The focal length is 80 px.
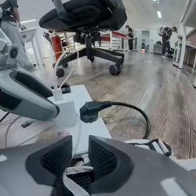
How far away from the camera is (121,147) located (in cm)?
7.4

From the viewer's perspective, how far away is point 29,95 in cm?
6.4

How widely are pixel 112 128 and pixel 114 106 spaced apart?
3.01 inches

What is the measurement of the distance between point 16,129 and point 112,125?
0.820 ft

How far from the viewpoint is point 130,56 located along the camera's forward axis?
4.702ft

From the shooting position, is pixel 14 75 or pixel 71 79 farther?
pixel 71 79

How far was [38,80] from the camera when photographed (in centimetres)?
11.0

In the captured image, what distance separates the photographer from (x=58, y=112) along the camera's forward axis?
0.097 metres

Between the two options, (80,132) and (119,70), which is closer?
(80,132)

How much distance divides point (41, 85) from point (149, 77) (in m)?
0.525

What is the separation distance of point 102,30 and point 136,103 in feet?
1.939

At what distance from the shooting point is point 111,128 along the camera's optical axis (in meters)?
0.159

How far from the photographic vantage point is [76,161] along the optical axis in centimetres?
9.5

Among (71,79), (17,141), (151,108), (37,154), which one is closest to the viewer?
(37,154)

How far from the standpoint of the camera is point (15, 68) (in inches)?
3.09

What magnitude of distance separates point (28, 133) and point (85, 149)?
151mm

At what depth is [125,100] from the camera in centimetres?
24.3

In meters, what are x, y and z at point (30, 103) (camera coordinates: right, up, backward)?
(-0.073, -0.007, -0.064)

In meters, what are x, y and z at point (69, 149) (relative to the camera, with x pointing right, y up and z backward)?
(-0.038, -0.076, -0.092)

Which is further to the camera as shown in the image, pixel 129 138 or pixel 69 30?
pixel 69 30

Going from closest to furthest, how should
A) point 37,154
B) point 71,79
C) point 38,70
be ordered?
point 37,154, point 71,79, point 38,70

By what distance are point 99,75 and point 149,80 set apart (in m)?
0.281

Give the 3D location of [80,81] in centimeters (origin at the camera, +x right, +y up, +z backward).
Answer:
(-8.6, 8.4, -37.8)
